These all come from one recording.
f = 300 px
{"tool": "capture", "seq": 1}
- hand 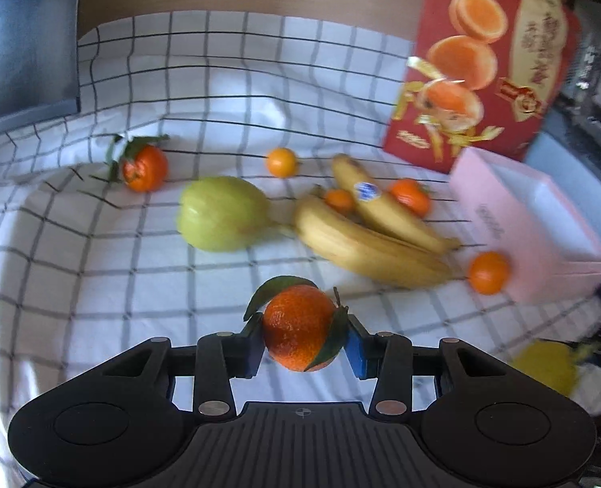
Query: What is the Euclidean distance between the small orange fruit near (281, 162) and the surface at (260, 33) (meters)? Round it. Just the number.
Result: 0.18
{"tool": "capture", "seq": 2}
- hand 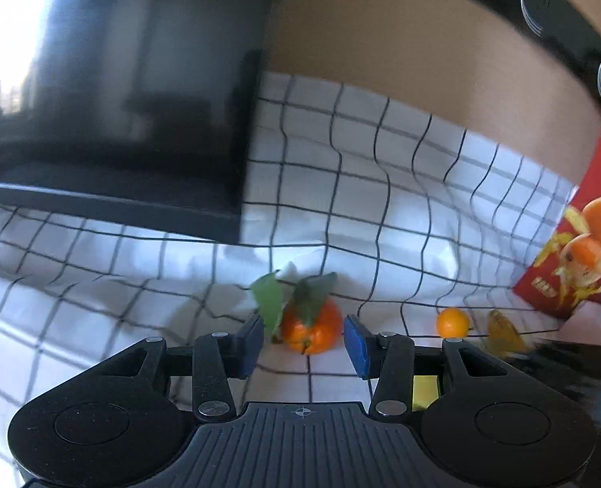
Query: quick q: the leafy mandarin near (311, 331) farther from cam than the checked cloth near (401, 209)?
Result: no
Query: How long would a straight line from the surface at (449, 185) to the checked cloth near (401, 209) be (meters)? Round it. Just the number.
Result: 0.09
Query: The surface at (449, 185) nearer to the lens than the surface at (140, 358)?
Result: no
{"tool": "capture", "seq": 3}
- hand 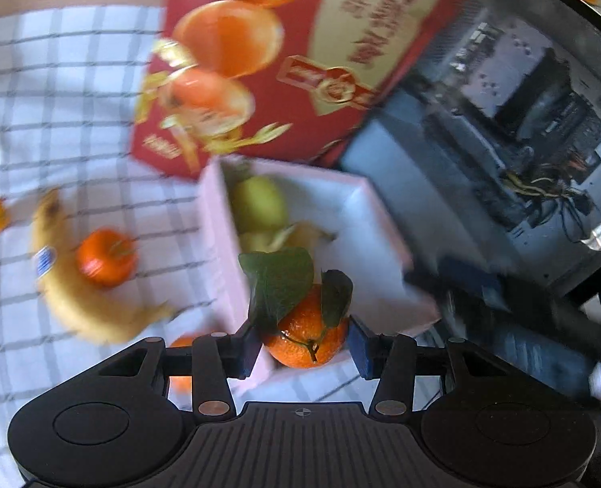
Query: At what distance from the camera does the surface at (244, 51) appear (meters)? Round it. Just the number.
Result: 0.21
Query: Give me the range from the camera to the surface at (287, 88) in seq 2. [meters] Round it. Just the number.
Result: 0.25
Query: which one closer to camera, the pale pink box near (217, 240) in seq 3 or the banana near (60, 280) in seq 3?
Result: banana
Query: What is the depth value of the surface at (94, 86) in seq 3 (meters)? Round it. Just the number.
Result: 0.24
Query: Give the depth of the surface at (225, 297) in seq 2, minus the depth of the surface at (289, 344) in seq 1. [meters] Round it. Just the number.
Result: 0.10
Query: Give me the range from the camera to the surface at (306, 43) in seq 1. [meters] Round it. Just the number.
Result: 0.33
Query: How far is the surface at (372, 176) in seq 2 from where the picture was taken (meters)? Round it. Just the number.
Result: 0.26
